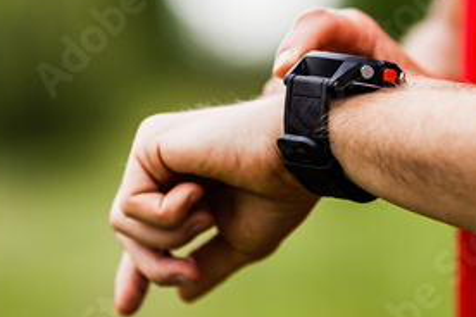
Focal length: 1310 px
Q: Estimate the distance between the camera and the sports watch. (in cm)
A: 70.4 centimetres.
